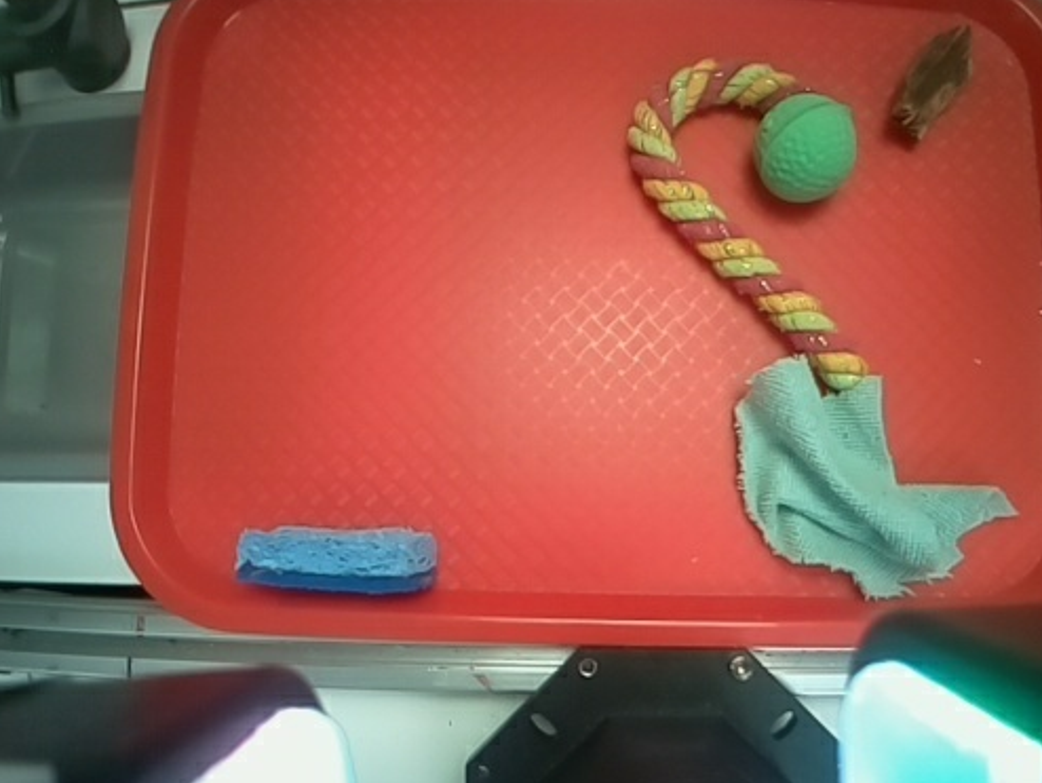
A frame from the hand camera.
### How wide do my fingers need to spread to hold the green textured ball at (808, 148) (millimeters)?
approx. 41 millimeters

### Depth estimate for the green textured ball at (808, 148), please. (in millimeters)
approx. 266 millimeters

